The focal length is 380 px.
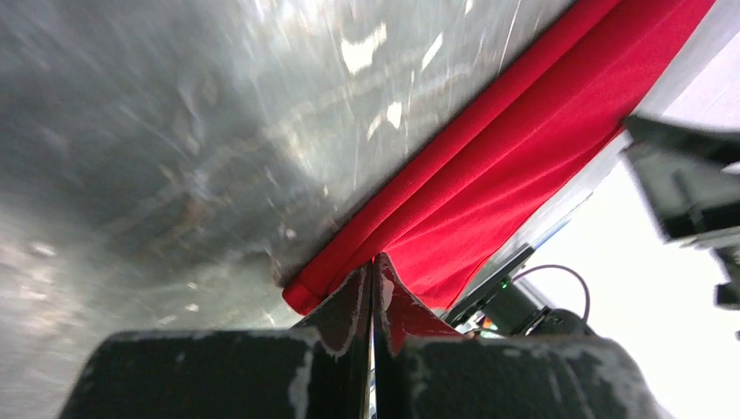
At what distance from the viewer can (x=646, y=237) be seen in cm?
65.5

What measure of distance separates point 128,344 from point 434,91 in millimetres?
89

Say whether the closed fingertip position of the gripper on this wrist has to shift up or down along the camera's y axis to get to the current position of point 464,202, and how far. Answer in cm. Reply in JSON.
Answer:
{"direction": "up", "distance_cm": 2.2}

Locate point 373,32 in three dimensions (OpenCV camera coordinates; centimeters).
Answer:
(-0.1, -3.4, 7.2)

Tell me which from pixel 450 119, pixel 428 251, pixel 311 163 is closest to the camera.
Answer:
pixel 311 163

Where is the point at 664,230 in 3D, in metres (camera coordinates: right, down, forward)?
(0.221, 0.015, 0.286)

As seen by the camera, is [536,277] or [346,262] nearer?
[346,262]

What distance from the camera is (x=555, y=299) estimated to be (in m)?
0.832

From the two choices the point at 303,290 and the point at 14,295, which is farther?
the point at 303,290

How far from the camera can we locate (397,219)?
0.132m

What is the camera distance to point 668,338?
2.245 feet

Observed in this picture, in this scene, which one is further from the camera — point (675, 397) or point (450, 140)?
point (675, 397)

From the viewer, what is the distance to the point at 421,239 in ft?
0.565

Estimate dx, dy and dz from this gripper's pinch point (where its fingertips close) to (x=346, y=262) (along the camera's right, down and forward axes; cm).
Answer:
(-0.8, -0.1, -2.3)

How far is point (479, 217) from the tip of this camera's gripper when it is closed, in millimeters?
94

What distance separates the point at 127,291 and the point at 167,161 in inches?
1.32

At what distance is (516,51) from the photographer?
0.116 metres

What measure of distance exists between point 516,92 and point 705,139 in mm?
278

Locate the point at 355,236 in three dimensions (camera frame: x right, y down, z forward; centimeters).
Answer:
(-0.7, 0.9, 12.3)

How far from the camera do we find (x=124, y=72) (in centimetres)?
4.9

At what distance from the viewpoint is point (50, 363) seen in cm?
7.7

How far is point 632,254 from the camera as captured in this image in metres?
0.682

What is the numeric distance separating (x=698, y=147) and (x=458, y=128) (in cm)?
29.6

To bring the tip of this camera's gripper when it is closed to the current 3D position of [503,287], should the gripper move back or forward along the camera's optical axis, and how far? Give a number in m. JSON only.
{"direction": "forward", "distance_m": 0.379}

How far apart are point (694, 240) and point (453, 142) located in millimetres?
269

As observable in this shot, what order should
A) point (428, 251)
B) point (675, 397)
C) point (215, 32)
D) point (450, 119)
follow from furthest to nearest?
point (675, 397) → point (428, 251) → point (450, 119) → point (215, 32)

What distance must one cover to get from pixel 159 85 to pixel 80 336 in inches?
2.33
